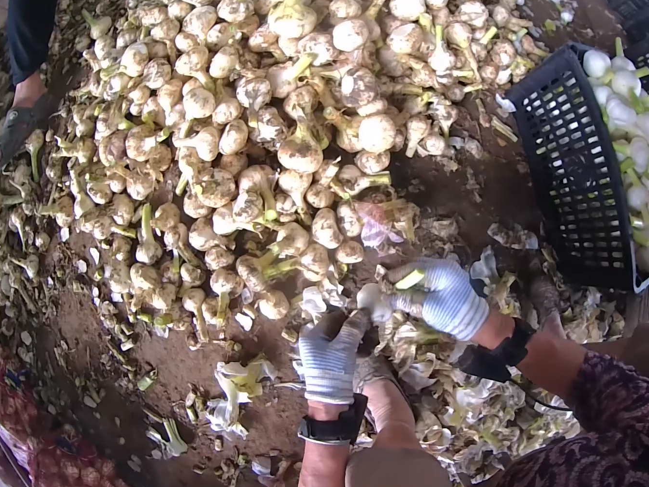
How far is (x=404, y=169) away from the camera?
49.8 centimetres

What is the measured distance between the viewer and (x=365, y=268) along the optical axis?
50.4cm

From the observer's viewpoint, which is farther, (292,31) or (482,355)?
(292,31)

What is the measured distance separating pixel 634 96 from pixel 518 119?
0.280 meters

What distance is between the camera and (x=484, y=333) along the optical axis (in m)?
0.284

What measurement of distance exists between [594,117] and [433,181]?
318 mm

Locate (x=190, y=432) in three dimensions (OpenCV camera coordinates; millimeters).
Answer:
(-297, 387, 486)

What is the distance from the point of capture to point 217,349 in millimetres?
490

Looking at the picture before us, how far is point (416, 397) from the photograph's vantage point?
0.467 meters

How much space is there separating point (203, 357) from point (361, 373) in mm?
286

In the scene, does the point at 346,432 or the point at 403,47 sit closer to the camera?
the point at 346,432

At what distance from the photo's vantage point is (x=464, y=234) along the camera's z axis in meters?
0.500

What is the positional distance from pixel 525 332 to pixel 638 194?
342 mm

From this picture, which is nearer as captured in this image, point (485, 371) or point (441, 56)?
point (485, 371)

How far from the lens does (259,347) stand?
491mm

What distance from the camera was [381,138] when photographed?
0.405m

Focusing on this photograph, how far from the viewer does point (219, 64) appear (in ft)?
1.186

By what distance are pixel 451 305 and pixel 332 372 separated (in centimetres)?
14.5

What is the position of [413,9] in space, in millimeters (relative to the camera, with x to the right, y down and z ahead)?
(125, -375, 351)

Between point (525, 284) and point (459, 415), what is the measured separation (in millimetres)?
288

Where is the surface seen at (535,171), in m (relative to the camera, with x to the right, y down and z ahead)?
(0.428, -0.153, 0.490)
